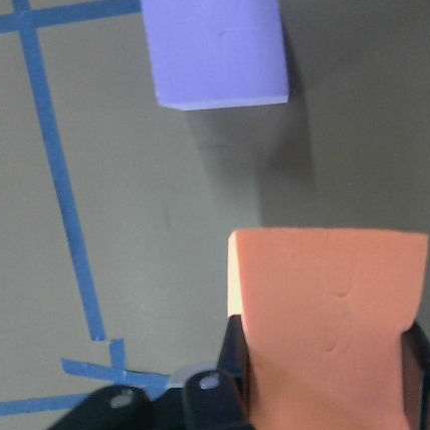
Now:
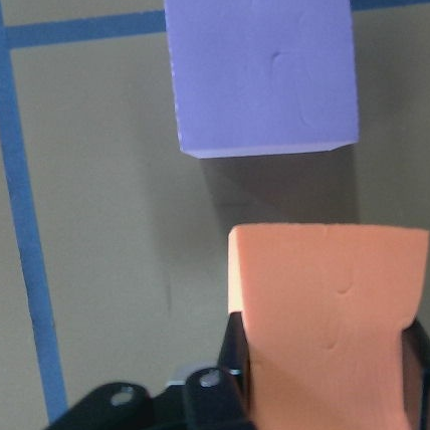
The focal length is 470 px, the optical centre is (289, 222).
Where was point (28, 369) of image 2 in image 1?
[65, 272]
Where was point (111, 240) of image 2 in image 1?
[120, 175]
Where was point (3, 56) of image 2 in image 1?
[32, 33]
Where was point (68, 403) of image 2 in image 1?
[96, 297]
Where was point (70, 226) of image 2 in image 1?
[90, 165]
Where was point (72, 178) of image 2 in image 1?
[89, 127]
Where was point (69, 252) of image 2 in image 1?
[90, 185]
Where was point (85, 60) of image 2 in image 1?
[94, 35]
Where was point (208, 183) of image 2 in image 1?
[192, 130]
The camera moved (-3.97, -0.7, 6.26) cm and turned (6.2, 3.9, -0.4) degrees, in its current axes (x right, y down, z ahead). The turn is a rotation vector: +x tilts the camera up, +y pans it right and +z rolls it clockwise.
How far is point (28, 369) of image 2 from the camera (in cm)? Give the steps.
Same point in image 1: (65, 272)
Lens distortion: small
Corrected for the turn = (65, 272) rotated by (-6.2, -3.9, 0.4) degrees = (19, 325)
Parallax in y = 325 - 369 = -44 px
Pixels from centre = 325 - 222 = 103 px
Depth = (focal length * move down - pixels from centre * move ahead) / parallax = (470 * (-0.7) - 103 * 6.26) / (-44) = (-329 - 644.78) / (-44) = -973.78 / (-44) = 22.1 cm
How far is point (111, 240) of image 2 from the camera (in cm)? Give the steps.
Same point in image 1: (120, 175)
Lens distortion: small
Corrected for the turn = (120, 175) rotated by (-6.2, -3.9, 0.4) degrees = (84, 224)
Parallax in x = 84 - 111 = -27 px
Pixels from centre = 84 - 289 = -205 px
Depth = (focal length * move right - pixels from centre * move ahead) / parallax = (470 * (-3.97) - (-205) * 6.26) / (-27) = (-1865.9 - (-1283.3)) / (-27) = -582.6 / (-27) = 21.6 cm
